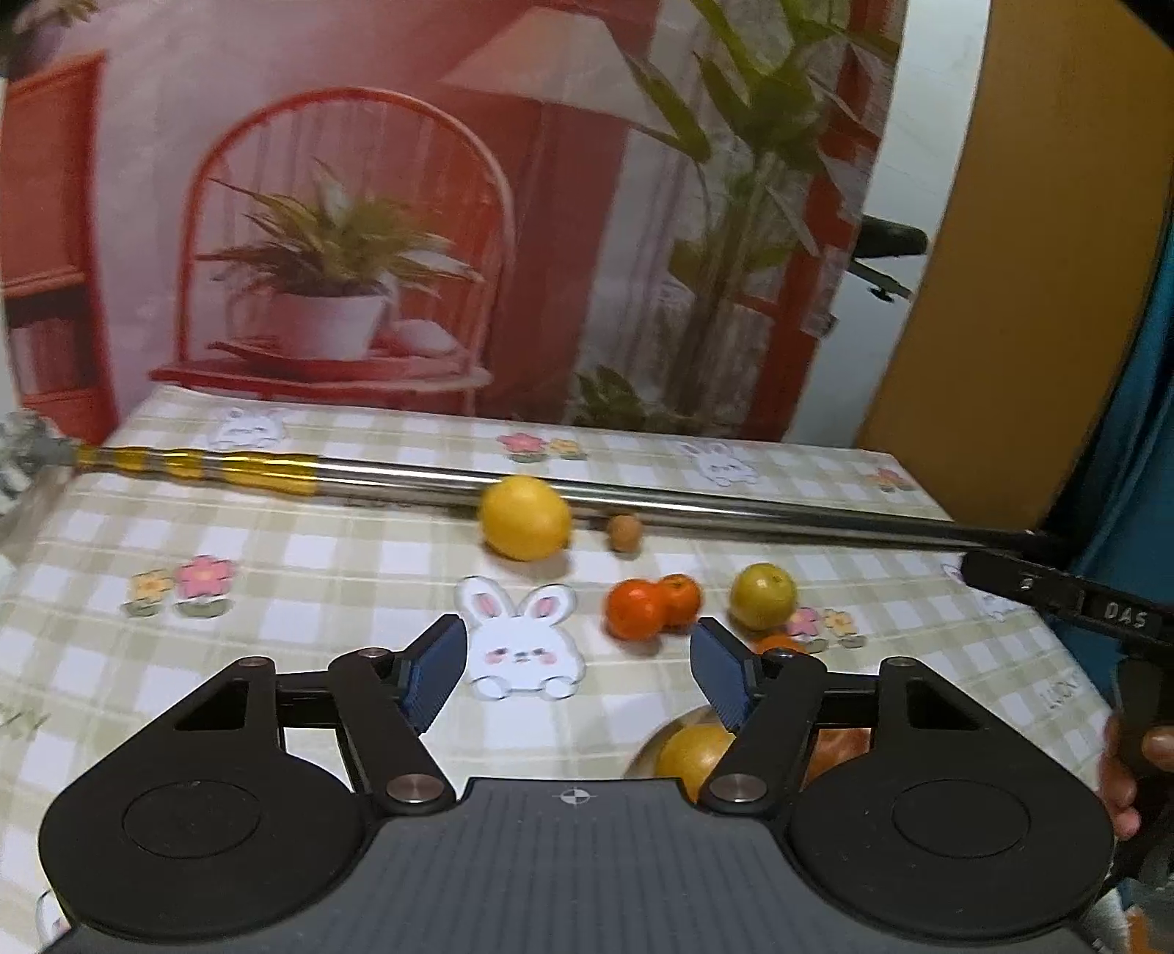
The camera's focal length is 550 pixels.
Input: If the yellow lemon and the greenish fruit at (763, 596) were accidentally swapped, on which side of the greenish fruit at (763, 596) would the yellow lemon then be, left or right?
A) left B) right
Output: B
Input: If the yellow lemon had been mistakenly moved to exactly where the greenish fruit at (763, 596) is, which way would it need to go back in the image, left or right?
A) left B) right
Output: A
